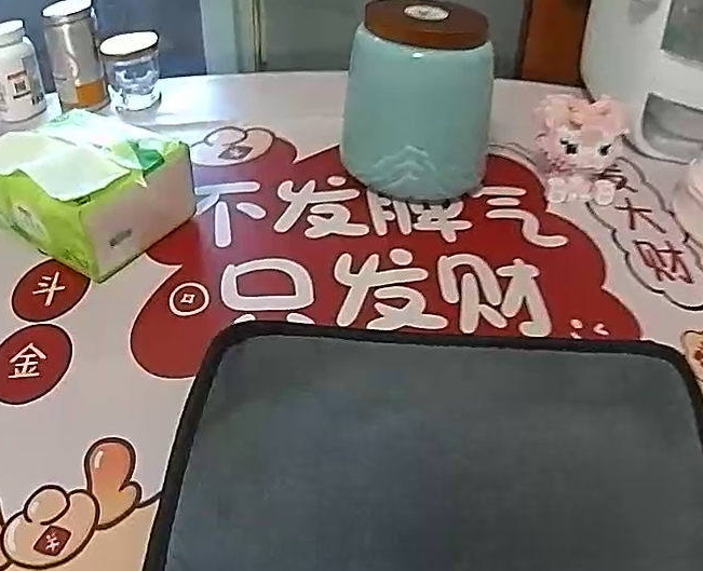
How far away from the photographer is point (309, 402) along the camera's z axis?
1.124ft

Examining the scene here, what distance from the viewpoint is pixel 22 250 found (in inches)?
17.85

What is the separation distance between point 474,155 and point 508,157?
0.099m

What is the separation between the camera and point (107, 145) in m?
0.434

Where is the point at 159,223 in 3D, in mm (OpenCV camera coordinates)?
(-131, -46, 448)

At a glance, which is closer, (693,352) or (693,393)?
(693,393)

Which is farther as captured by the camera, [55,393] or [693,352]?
[693,352]

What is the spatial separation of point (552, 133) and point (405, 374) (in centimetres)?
26.0

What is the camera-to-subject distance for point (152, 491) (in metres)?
0.308

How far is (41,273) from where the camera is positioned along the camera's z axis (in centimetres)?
43.3

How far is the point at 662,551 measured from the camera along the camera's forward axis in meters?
0.284

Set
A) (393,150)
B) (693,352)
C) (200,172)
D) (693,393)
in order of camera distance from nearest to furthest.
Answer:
(693,393) < (693,352) < (393,150) < (200,172)

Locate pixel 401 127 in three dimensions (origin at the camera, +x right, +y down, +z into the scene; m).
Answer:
(0.036, -0.113, 0.463)

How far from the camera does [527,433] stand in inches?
13.29

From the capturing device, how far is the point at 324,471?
312mm

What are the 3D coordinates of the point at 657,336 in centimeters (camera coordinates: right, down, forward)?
(20.7, 2.5, 41.7)

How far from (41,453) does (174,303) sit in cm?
13.0

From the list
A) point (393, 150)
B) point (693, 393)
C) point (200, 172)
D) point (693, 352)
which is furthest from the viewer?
point (200, 172)

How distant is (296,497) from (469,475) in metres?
0.087

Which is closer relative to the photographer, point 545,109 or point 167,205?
point 167,205

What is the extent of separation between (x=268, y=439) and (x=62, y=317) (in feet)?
0.568

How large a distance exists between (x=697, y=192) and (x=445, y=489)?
0.356m

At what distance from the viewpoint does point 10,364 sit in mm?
368
